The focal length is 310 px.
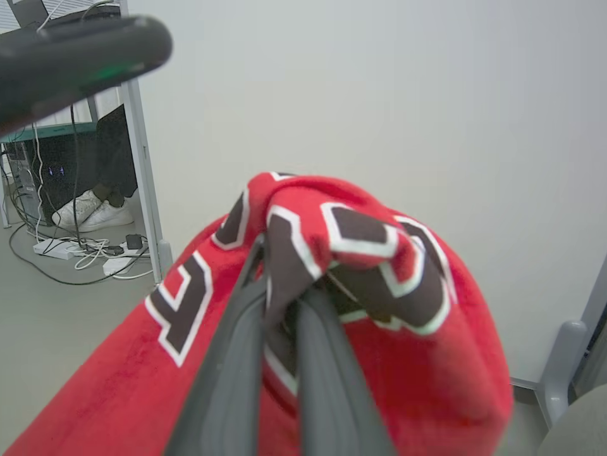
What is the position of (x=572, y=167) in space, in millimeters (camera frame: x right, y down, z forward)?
(417, -94, 494)

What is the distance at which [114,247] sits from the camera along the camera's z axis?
51.25 inches

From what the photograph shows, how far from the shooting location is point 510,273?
0.58 meters

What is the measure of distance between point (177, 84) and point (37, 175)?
1.30m

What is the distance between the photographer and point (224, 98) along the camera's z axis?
651mm

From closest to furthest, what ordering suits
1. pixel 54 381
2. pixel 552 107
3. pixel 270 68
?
pixel 552 107
pixel 270 68
pixel 54 381

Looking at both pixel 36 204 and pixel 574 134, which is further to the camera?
pixel 36 204

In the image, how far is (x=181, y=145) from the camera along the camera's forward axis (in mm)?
733

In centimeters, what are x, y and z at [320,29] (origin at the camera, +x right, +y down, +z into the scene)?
(3.0, -35.1, 54.4)

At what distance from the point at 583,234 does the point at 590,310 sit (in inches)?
5.78

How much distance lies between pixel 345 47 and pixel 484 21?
0.21m

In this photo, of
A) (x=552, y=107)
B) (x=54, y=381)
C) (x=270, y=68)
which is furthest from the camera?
(x=54, y=381)

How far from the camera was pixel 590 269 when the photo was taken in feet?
1.76

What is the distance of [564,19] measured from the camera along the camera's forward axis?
0.43m

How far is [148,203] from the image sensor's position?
2.747ft

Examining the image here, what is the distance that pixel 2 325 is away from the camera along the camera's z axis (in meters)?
0.86

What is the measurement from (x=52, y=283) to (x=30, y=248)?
0.43 metres

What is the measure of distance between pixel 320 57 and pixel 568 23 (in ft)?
1.20

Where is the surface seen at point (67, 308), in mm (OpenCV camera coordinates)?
(-773, 262, 950)

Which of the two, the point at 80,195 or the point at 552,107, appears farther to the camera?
the point at 80,195

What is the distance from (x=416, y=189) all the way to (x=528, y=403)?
538mm

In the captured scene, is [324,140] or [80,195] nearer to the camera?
[324,140]

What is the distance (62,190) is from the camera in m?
1.53
